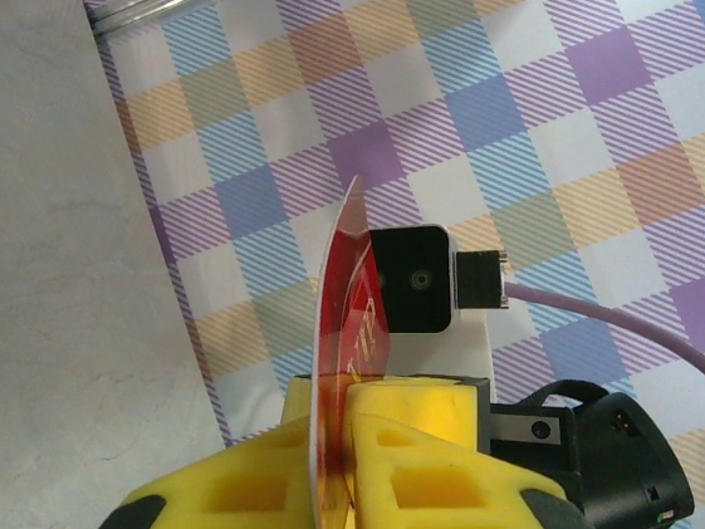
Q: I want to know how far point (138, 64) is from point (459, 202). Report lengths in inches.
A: 20.8 inches
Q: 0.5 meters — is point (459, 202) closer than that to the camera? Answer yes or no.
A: no
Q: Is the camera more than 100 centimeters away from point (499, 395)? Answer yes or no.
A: no
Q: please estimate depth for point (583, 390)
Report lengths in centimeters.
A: 25.0 centimeters
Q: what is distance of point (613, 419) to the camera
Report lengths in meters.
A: 0.227 meters
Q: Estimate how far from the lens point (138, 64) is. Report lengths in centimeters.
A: 73.9 centimeters
